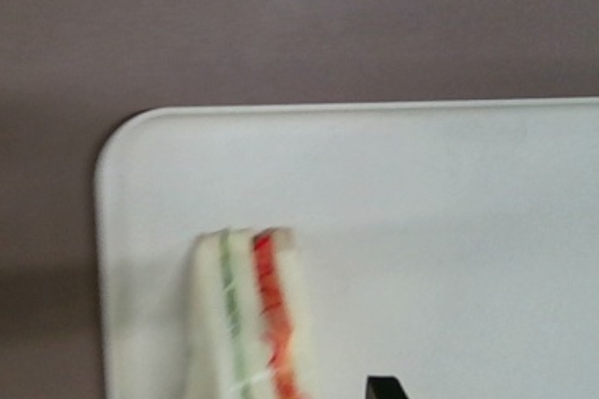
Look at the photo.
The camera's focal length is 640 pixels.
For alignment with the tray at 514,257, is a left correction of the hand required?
no
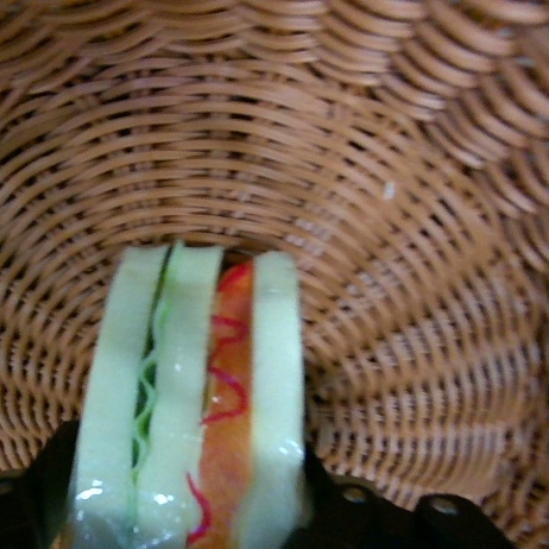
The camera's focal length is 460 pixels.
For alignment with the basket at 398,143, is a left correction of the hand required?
no
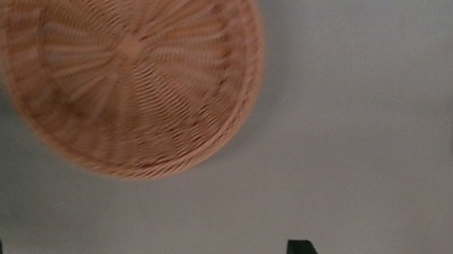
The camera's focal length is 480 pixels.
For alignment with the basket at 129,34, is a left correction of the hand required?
yes
